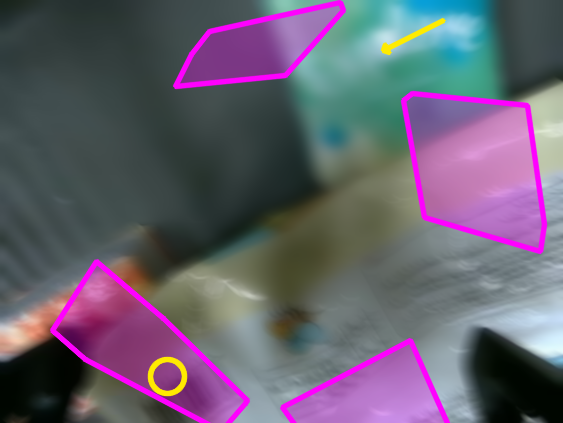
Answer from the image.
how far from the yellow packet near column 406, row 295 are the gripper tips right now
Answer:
The fingertips are 5.5 cm from the yellow packet near column 406, row 295.
